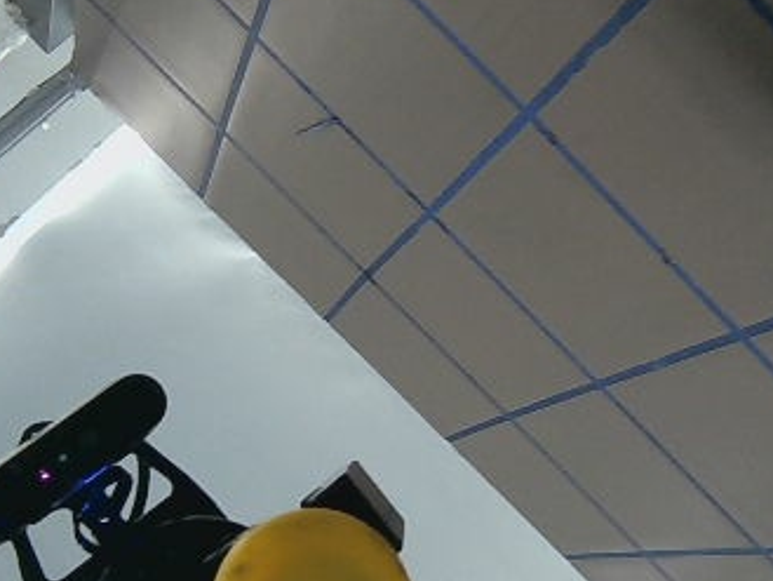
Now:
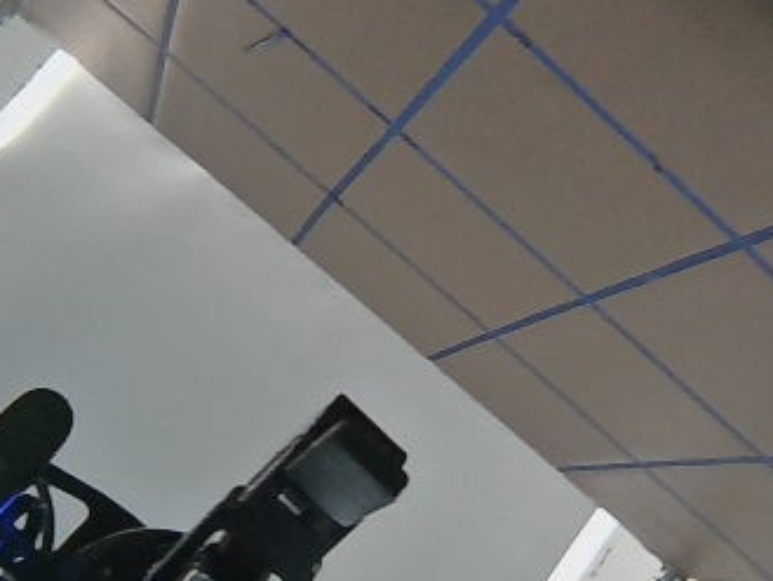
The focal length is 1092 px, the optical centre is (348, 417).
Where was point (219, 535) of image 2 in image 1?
moved
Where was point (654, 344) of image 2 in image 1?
[659, 430]
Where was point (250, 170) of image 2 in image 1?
[291, 245]
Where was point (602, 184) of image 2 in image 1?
[616, 274]
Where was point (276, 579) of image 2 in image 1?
moved
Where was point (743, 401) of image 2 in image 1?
[741, 490]
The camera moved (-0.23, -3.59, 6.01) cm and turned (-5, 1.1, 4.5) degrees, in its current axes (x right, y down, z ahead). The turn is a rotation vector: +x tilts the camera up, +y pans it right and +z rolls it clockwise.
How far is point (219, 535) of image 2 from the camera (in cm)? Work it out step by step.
Same point in image 1: it moved, so can't triangulate
Depth ≈ 30.6 cm
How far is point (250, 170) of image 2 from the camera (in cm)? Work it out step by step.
Same point in image 1: (291, 245)
Lens distortion: small
With the camera's turn undone = (291, 245) rotated by (5, -1.1, -4.5) degrees = (251, 152)
Shift in y = 152 - 170 = -18 px
Pixels from centre = 152 - 417 = -265 px
Depth = (focal length * move down - pixels from centre * move ahead) / shift = (1092 * (-3.59) - (-265) * 6.01) / (-18) = (-3920.28 - (-1592.65)) / (-18) = -2327.63 / (-18) = 129.3 cm
